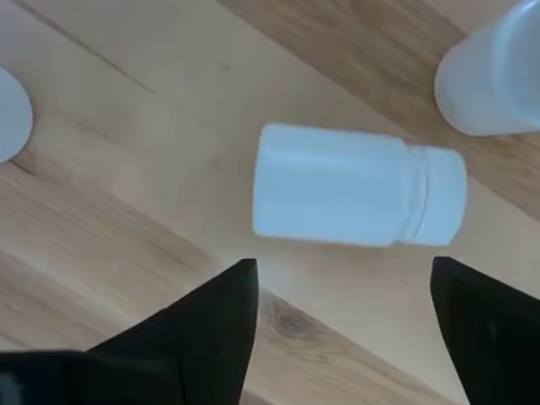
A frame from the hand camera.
Input: Who's closer to the camera, the spot at [107, 62] or the toppled bottle at [356, 202]?
[1] the spot at [107, 62]
[2] the toppled bottle at [356, 202]
Output: [2] the toppled bottle at [356, 202]
Input: Please report the distance between the lens and the spot at [73, 0].
[1] 7.6 centimetres
[2] 16.5 centimetres
[3] 24.2 centimetres
[4] 11.2 centimetres
Output: [2] 16.5 centimetres
Input: Compute the depth of the spot at [367, 139] in camera coordinates.
[1] 5.4 centimetres
[2] 13.0 centimetres
[3] 8.4 centimetres
[4] 20.1 centimetres
Output: [2] 13.0 centimetres
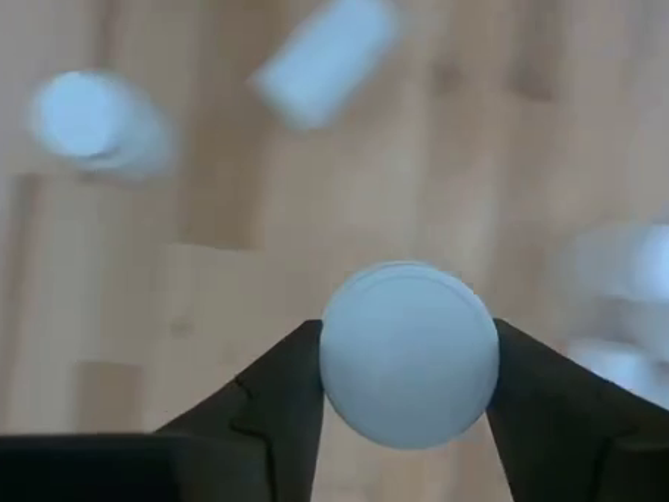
Input: Who's closer to the camera, the spot at [271, 184] or the pill bottle at [409, 354]?
[1] the spot at [271, 184]
[2] the pill bottle at [409, 354]
Output: [2] the pill bottle at [409, 354]
Input: Please report the distance between the lens and the spot at [415, 130].
[1] 13.2 centimetres
[2] 57.2 centimetres
[3] 27.5 centimetres
[4] 118.8 centimetres
Output: [3] 27.5 centimetres
Input: Compute the depth of the spot at [272, 142] in camera coordinates.
[1] 75.8 centimetres
[2] 27.3 centimetres
[3] 45.5 centimetres
[4] 126.4 centimetres
Output: [2] 27.3 centimetres
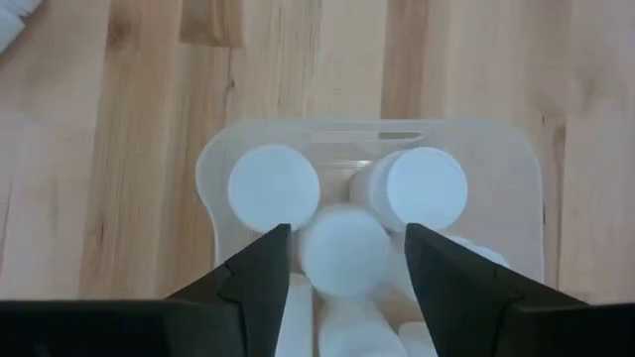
Input: Who's closer to the camera, the pill bottle at [345, 251] or the basket at [516, 158]?
[1] the pill bottle
[2] the basket
Output: [1] the pill bottle
Input: Please report the distance between the lens and the spot at [263, 334].
[1] 7.3 centimetres
[2] 15.8 centimetres
Output: [1] 7.3 centimetres
Input: Compute the depth of the spot at [423, 52] in camera coordinates.
[1] 32.5 centimetres
[2] 21.4 centimetres
Output: [2] 21.4 centimetres
